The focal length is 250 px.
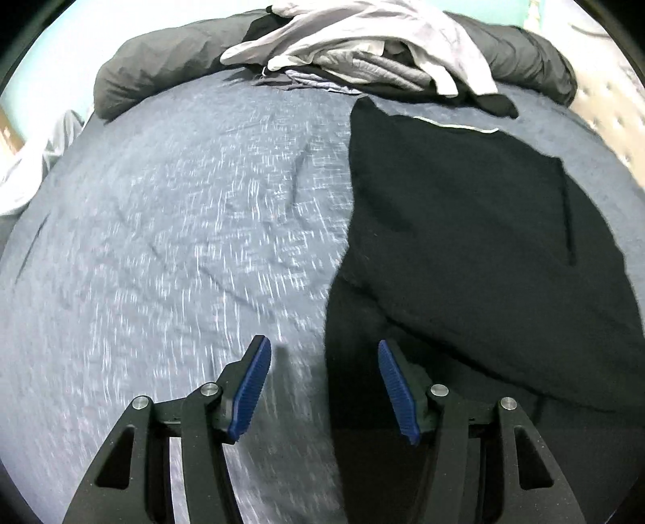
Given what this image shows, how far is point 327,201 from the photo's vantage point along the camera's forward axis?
211 millimetres

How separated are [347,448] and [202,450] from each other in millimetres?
104

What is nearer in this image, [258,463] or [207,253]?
[258,463]

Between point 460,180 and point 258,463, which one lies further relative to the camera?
point 460,180

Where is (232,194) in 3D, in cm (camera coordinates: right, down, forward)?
(-8.9, -7.5, 22.4)

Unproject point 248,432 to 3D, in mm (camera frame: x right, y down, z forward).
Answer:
(-47, 102, 128)

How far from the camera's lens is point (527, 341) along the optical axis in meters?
0.133

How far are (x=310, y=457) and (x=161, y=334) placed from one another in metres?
0.137

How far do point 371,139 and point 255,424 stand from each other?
28.0 centimetres

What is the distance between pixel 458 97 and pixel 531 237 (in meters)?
0.325

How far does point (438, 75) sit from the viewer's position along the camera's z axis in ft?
0.969

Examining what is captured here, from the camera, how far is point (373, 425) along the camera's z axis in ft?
0.410

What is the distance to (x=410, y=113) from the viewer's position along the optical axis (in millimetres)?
313

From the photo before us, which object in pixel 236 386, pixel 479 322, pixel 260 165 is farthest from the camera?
pixel 260 165

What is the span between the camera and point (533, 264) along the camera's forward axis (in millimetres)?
163

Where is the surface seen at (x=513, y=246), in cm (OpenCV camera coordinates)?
(17.1, -2.2, 17.3)

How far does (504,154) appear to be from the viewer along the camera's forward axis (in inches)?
9.59

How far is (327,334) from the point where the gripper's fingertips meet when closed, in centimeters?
2.6

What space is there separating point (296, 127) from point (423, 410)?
326 mm

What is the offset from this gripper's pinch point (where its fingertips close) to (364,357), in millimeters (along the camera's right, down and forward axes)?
(26, 19, 15)

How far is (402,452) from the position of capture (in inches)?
4.47

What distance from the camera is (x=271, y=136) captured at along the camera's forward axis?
27.5 cm

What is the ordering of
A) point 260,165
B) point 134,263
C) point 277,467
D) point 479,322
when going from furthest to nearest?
point 260,165, point 134,263, point 479,322, point 277,467

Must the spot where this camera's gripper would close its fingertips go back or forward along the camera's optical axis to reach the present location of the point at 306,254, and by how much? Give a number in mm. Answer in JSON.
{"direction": "forward", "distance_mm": 55}

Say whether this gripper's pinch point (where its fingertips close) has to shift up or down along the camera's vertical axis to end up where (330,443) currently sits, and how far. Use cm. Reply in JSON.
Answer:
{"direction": "down", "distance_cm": 6.8}

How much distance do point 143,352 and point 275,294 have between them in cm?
11.7
